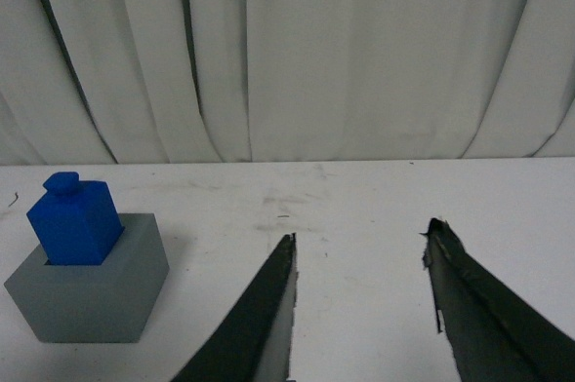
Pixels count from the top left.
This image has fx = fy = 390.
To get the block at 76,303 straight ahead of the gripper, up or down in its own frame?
Shift down.
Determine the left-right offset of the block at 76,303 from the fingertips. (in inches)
About 8.1 inches left.
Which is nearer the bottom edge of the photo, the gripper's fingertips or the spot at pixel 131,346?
The spot at pixel 131,346 is closer to the bottom edge than the gripper's fingertips.
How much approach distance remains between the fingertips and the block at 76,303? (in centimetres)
Approx. 13.9 centimetres.
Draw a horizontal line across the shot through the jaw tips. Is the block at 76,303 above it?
No.
